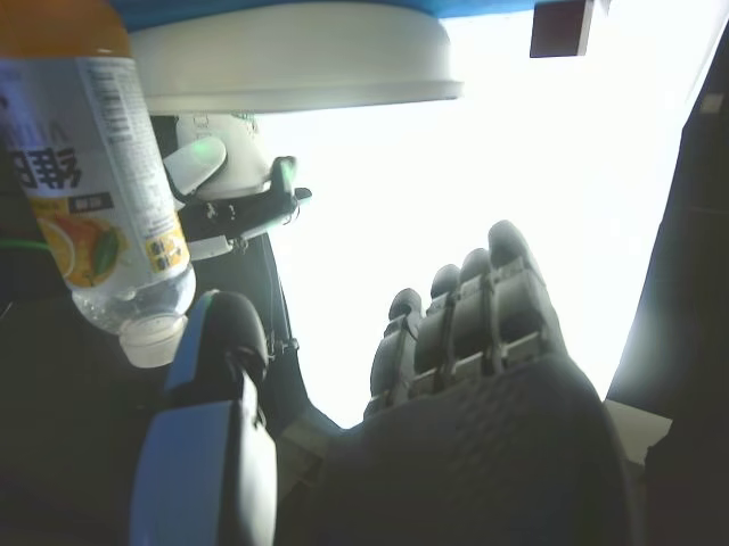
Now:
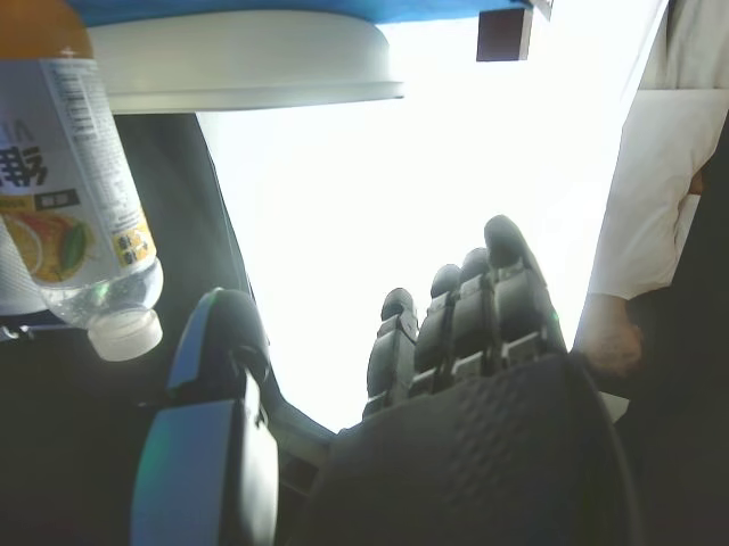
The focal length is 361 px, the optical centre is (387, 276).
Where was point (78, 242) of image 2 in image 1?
[110, 247]
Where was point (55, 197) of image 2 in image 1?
[89, 200]
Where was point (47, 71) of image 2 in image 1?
[83, 69]
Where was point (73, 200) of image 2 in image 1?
[107, 204]
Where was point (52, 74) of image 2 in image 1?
[88, 73]
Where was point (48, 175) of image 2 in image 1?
[82, 178]
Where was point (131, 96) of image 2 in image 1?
[169, 96]
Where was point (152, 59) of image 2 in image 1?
[190, 59]
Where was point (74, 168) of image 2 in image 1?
[108, 171]
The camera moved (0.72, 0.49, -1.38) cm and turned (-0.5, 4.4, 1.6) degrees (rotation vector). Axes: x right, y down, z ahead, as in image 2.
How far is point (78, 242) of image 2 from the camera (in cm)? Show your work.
Same point in image 1: (110, 247)
Lens distortion: too large to triangulate
Estimated depth ≈ 16.1 cm
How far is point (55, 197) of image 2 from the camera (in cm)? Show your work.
Same point in image 1: (89, 200)
Lens distortion: too large to triangulate
Estimated depth ≈ 15.1 cm
